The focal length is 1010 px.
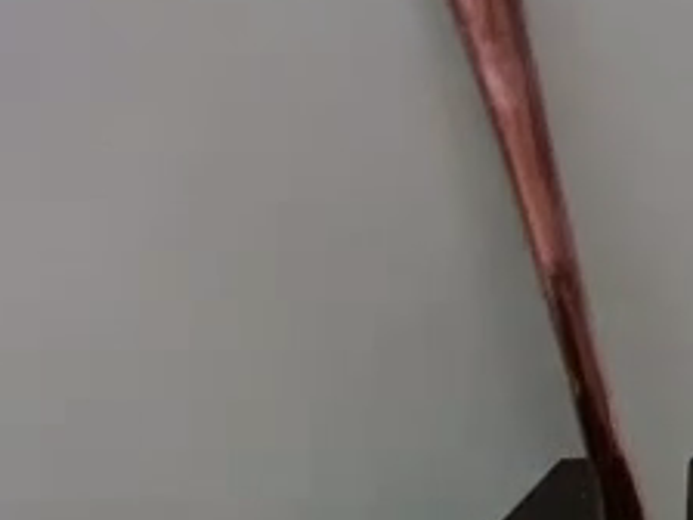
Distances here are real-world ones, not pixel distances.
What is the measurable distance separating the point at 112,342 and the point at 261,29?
0.039 meters

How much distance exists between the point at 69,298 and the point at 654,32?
0.074 metres

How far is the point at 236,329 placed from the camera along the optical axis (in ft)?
0.384

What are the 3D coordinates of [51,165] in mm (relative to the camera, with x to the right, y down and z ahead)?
(-32, -10, 120)

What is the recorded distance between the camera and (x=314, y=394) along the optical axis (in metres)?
0.116

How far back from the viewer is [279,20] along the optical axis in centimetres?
12.0

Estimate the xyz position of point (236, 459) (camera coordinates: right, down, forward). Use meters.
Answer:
(-0.012, 0.022, 0.116)

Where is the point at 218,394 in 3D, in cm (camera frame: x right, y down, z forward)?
(-1.4, 1.5, 11.6)

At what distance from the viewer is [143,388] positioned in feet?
0.383

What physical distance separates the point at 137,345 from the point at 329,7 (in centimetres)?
4.4

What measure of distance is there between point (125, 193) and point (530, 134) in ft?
0.151

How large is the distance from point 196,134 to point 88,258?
18 mm

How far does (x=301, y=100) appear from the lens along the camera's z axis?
0.391 feet

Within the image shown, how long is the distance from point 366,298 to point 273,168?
0.018 meters

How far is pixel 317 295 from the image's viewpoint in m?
0.117

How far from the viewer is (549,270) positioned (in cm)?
11.5

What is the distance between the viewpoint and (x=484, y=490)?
11.4cm

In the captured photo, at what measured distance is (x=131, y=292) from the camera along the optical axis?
11.8 cm
